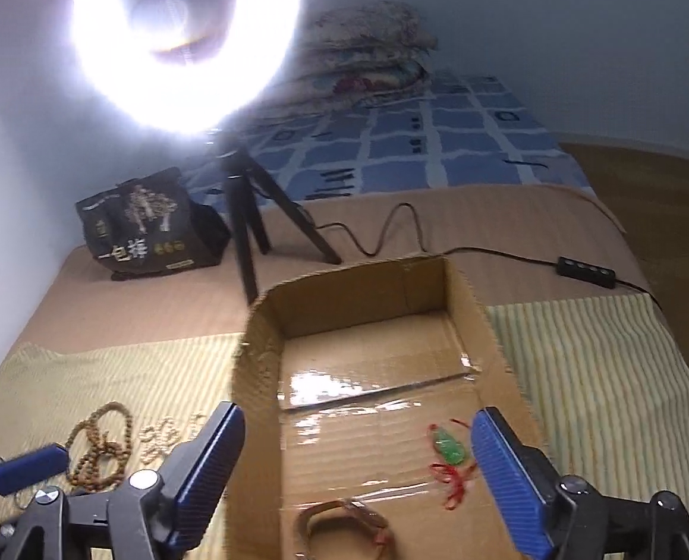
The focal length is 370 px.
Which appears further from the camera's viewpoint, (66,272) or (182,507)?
(66,272)

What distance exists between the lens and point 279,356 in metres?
0.314

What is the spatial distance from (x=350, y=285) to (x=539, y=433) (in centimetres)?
19.1

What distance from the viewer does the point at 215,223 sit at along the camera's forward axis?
48.1cm

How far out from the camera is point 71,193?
0.638 m

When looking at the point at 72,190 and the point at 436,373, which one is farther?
the point at 72,190

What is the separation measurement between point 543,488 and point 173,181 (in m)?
0.467

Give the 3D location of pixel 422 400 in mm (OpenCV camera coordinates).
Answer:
(59, 90, 259)

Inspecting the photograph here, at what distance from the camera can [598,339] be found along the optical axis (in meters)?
0.258

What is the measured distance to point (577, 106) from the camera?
1.235m

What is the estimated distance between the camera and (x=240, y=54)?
0.227 metres

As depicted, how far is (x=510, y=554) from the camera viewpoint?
0.514 feet

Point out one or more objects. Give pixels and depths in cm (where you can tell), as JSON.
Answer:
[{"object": "bracelet", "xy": [343, 547]}, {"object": "cardboard box", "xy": [257, 431], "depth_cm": 23.4}]

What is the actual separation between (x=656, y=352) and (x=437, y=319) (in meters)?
0.209

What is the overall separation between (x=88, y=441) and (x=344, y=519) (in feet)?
0.947

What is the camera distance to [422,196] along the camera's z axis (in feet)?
1.635

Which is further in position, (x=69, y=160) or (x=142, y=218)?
(x=69, y=160)

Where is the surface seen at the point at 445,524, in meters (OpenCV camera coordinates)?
(0.062, 0.150, 0.184)
